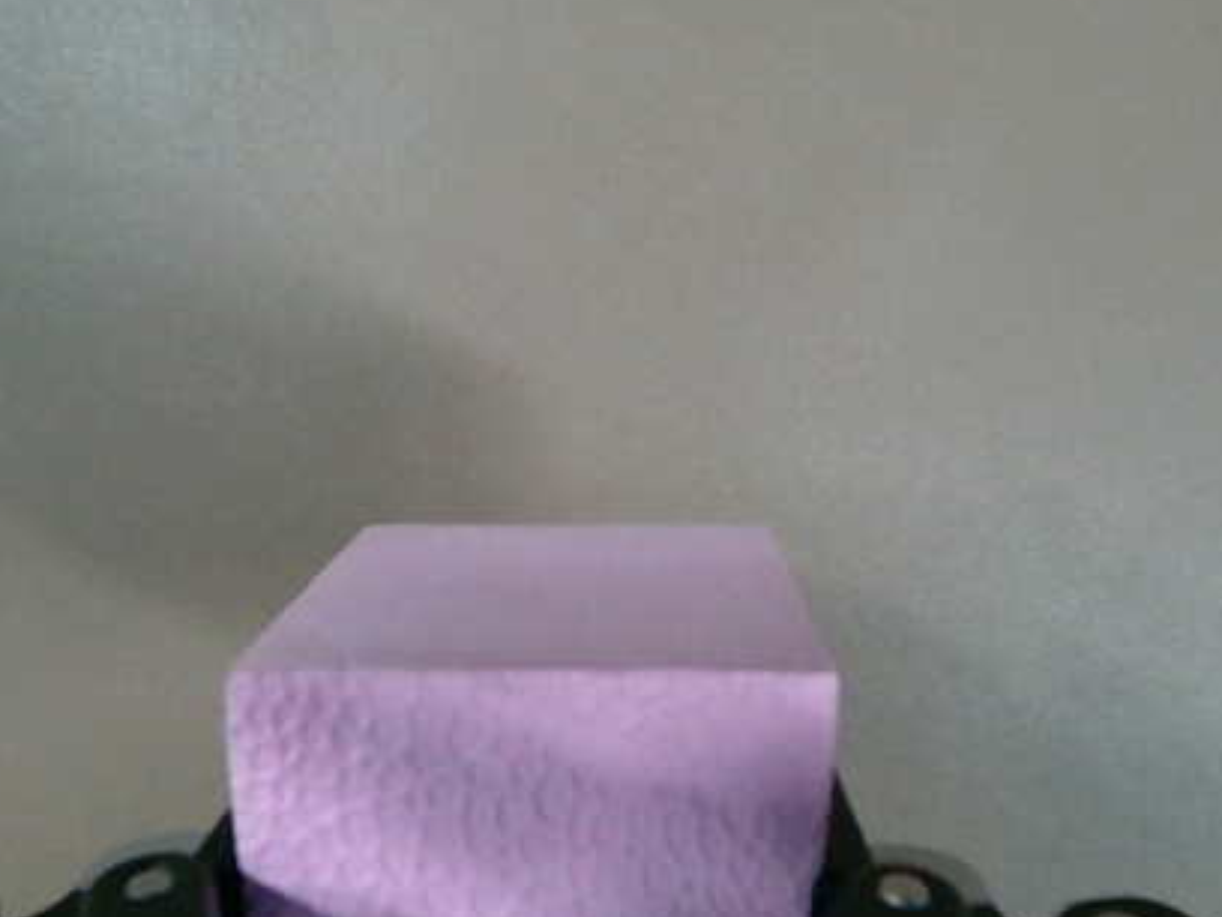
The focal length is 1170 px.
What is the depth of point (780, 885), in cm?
11.8
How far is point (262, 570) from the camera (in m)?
0.261
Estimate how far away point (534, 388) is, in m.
0.262
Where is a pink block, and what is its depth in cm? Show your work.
Position in the image: (531, 756)
Opposite edges: (235, 803), (825, 803)
Size in pixels = 825 - 235 = 590 px
Physical size ≈ 5.9 cm
Depth = focal length · physical size / size in pixels = 1170 · 5.9 / 590 = 11.7 cm
